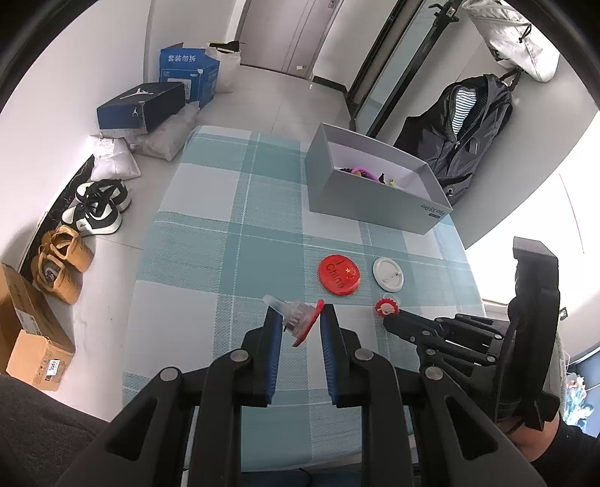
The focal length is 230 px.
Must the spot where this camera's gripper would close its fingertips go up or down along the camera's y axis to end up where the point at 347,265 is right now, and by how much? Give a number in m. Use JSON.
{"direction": "up", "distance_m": 0.025}

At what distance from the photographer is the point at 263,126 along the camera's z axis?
1110 millimetres

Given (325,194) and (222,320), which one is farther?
(325,194)

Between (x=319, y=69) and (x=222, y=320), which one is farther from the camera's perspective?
(x=319, y=69)

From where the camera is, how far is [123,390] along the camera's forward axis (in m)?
0.11

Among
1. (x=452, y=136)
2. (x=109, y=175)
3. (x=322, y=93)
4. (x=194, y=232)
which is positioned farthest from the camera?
(x=322, y=93)

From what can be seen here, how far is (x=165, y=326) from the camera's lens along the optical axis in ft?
0.49

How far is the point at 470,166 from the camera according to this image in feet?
1.40

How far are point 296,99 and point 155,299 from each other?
5.820 feet

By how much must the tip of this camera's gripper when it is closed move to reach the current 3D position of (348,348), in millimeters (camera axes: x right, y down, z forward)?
(20, 2, -46)

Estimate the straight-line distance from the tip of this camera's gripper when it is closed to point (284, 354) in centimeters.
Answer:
6.1

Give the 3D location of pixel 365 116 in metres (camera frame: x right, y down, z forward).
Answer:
(0.400, -0.848, 1.187)

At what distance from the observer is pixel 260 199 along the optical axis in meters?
0.24

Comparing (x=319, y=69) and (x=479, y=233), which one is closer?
(x=479, y=233)

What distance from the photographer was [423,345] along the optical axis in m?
0.15

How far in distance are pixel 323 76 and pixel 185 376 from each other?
8.443ft

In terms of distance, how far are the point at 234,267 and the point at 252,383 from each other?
13.5 cm

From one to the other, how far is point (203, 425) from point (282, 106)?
1.64 m

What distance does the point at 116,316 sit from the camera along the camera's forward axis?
1.533ft

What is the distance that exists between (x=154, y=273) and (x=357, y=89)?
2.22 m

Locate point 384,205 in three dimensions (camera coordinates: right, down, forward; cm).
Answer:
(9.7, -5.8, 24.8)

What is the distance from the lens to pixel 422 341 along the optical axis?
15.5 cm

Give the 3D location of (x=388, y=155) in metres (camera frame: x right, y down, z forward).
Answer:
(0.128, -0.144, 0.294)

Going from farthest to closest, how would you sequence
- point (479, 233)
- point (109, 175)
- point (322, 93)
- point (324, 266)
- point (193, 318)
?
point (322, 93) → point (109, 175) → point (479, 233) → point (324, 266) → point (193, 318)

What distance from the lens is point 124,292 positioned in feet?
1.66

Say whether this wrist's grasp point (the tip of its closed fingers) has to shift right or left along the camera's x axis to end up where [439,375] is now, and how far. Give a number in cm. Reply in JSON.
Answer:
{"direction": "right", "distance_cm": 4.9}

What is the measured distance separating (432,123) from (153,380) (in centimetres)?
61.3
